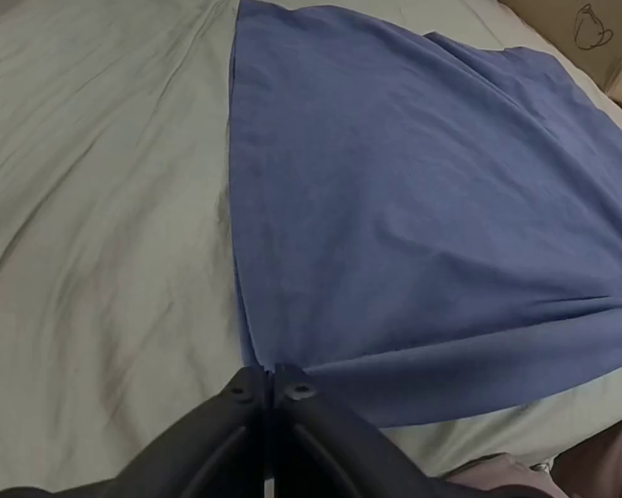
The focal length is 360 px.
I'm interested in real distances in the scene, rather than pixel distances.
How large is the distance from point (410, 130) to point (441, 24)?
0.408 meters

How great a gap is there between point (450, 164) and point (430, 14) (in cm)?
47.2

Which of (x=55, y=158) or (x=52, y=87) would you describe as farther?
(x=52, y=87)

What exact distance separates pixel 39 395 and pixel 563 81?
746 millimetres

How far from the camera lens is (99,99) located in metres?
0.248

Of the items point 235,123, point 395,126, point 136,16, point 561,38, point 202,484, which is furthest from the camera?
point 561,38

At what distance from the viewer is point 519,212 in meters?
0.268

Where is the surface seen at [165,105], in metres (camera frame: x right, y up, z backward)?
(-0.115, 0.115, -0.257)

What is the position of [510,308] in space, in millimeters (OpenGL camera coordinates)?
(129, -40, -210)

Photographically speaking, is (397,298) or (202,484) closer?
(202,484)

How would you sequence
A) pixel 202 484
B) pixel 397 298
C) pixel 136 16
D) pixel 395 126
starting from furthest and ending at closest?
1. pixel 136 16
2. pixel 395 126
3. pixel 397 298
4. pixel 202 484

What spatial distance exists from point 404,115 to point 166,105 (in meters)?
0.207

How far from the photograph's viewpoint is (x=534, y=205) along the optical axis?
27.9 centimetres

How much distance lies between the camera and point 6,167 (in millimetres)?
192

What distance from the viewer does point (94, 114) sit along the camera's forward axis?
0.780ft

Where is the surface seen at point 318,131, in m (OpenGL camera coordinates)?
(0.007, 0.090, -0.269)

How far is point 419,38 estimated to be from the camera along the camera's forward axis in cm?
39.7

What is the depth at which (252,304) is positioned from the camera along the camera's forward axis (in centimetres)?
18.5

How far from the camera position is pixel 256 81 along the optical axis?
29.6 centimetres

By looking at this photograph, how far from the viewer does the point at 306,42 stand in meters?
0.354

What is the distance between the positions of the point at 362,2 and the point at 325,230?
0.498 m

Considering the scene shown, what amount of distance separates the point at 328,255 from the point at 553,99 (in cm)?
47.5

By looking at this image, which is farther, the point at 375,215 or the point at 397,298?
the point at 375,215
